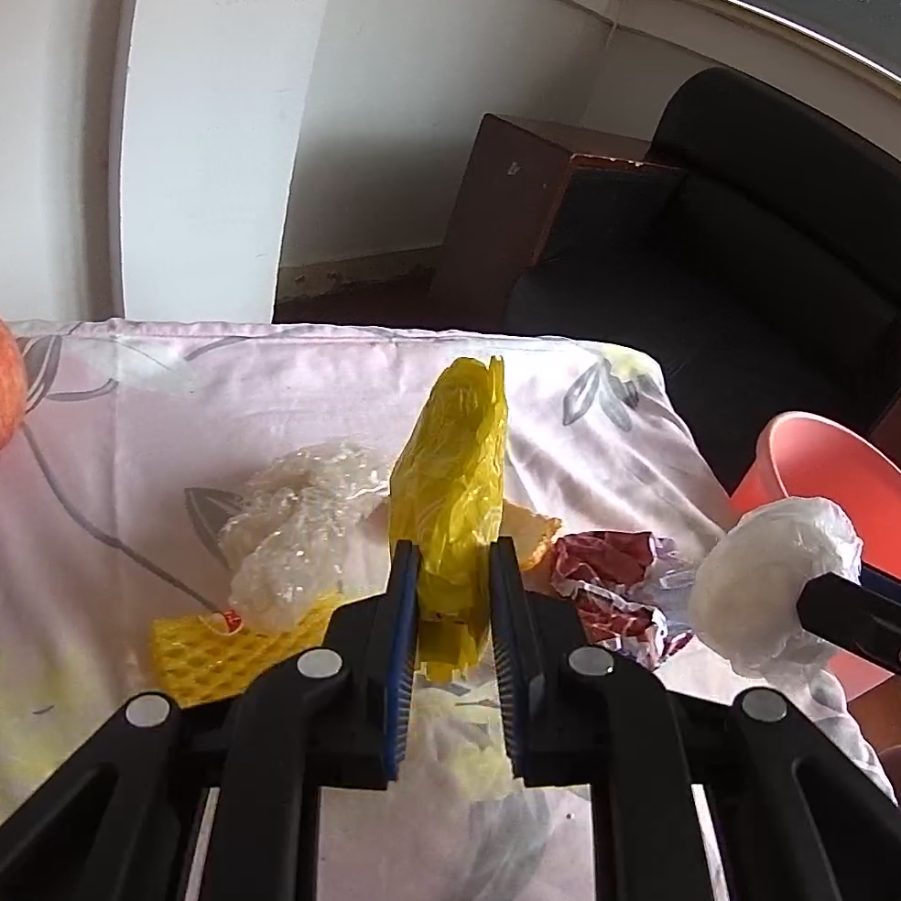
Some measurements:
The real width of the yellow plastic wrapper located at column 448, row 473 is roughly 27 mm.
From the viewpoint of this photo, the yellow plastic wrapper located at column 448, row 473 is 136 mm away.
